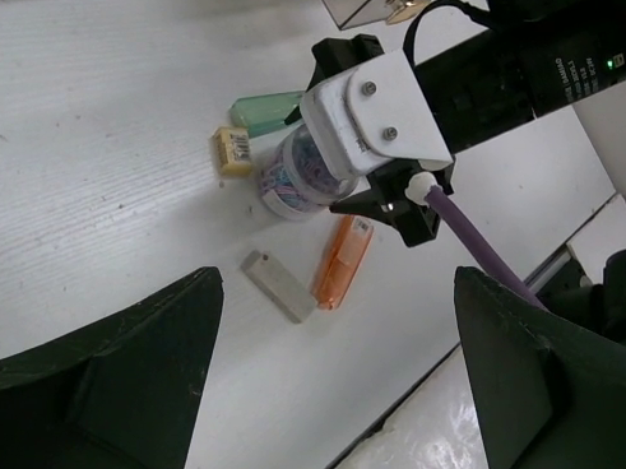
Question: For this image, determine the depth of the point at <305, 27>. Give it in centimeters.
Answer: about 45.1 cm

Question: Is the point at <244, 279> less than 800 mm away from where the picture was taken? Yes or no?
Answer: yes

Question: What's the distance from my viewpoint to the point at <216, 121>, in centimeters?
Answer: about 37.4 cm

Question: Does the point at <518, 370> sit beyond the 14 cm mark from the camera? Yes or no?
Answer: no

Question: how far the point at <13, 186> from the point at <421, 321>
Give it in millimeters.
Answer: about 311 mm

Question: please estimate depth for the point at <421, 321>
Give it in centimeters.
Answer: about 42.6 cm

